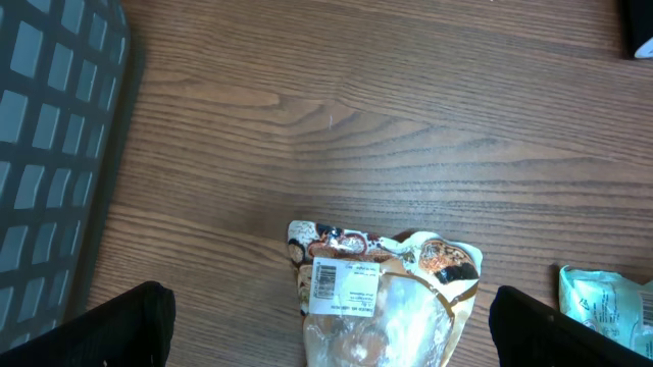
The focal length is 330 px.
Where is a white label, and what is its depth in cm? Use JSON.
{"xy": [345, 279], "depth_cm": 24.0}
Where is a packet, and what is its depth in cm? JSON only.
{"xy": [386, 290], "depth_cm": 24.2}
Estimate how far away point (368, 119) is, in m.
0.279
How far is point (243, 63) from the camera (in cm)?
28.7
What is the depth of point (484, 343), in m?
0.263
